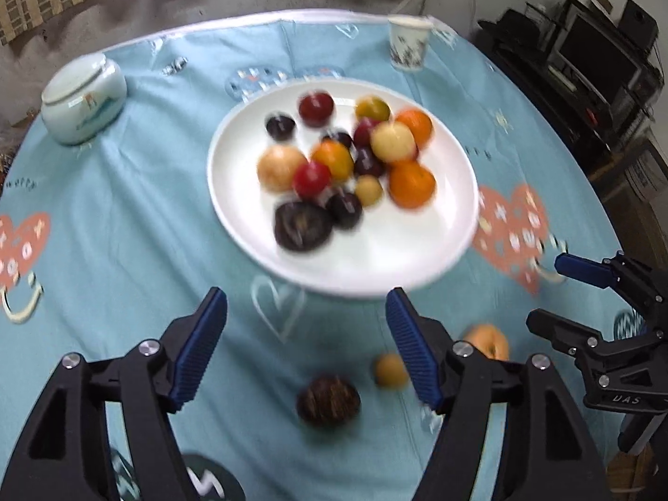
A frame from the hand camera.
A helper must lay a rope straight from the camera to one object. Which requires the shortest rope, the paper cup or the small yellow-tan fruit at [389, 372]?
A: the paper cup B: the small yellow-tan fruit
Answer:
B: the small yellow-tan fruit
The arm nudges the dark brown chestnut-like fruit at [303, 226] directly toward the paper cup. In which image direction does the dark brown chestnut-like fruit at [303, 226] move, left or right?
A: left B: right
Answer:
B: right
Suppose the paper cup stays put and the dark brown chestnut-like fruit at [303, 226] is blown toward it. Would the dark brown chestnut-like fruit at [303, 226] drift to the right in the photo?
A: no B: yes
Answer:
B: yes
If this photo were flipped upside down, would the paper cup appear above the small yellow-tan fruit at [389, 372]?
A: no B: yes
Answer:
A: no
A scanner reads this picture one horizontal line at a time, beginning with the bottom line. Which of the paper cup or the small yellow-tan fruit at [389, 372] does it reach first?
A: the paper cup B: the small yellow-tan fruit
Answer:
B: the small yellow-tan fruit
